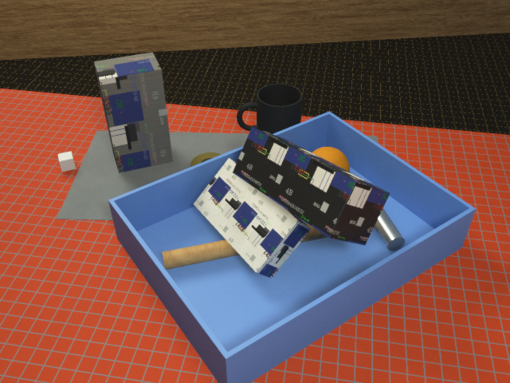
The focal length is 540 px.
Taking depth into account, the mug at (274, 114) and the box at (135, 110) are 23.5 centimeters apart.
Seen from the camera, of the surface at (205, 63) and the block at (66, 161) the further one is the surface at (205, 63).
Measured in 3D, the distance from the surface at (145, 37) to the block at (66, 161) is 240.9 centimeters.
